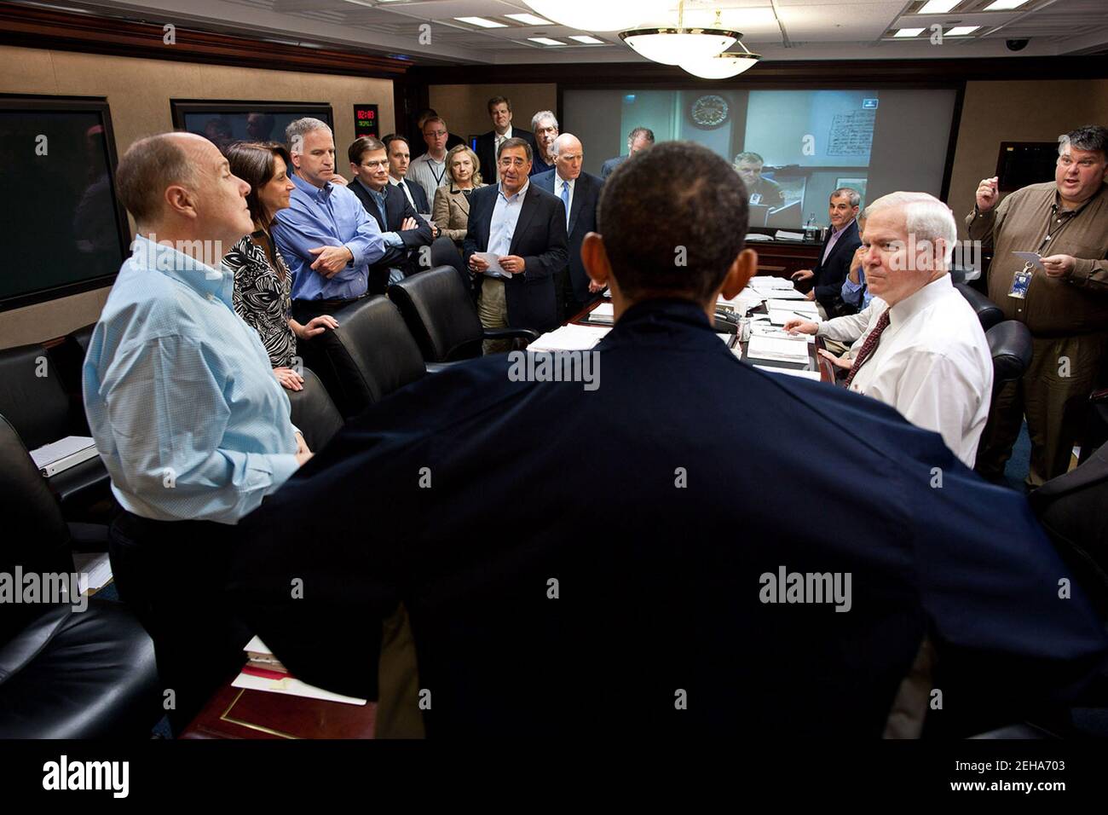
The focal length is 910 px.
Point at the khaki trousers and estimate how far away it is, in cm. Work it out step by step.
Location: (493, 313)
Edges: (490, 277), (497, 353)
Span in the image = √((497 − 490)² + (353 − 277)²) = 76 px
Physical span ≈ 32.7 cm
Distance = focal length × physical span ÷ span in the image = 910 × 32.7 ÷ 76 = 391.5 cm
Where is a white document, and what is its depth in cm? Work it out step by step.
Location: (291, 689)
Edges: (235, 679), (365, 701)
Span in the image = √((365 − 235)² + (701 − 679)²) = 132 px
Physical span ≈ 25.2 cm
Distance = focal length × physical span ÷ span in the image = 910 × 25.2 ÷ 132 = 173.7 cm
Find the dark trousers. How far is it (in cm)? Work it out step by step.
Location: (180, 604)
Edges: (158, 521), (206, 701)
Span in the image = √((206 − 158)² + (701 − 521)²) = 186 px
Physical span ≈ 41.7 cm
Distance = focal length × physical span ÷ span in the image = 910 × 41.7 ÷ 186 = 204.0 cm
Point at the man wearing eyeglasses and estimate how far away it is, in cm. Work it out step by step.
Location: (516, 247)
Edges: (506, 349), (516, 139)
Span in the image = √((516 − 506)² + (349 − 139)²) = 210 px
Physical span ≈ 90.2 cm
Distance = focal length × physical span ÷ span in the image = 910 × 90.2 ÷ 210 = 390.9 cm
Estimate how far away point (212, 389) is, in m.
1.919
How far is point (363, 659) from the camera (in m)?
1.410
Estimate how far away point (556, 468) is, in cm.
130.4
